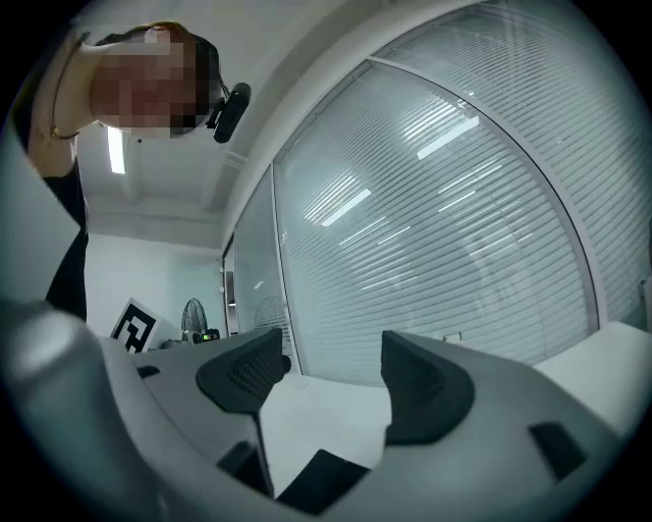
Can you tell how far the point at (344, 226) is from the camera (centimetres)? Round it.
59 centimetres

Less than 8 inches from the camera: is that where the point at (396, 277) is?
no

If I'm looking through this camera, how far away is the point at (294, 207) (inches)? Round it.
33 inches

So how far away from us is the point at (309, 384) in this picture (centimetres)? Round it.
55 centimetres

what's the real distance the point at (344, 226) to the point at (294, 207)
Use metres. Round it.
0.39 metres

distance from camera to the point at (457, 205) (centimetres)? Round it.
33 centimetres

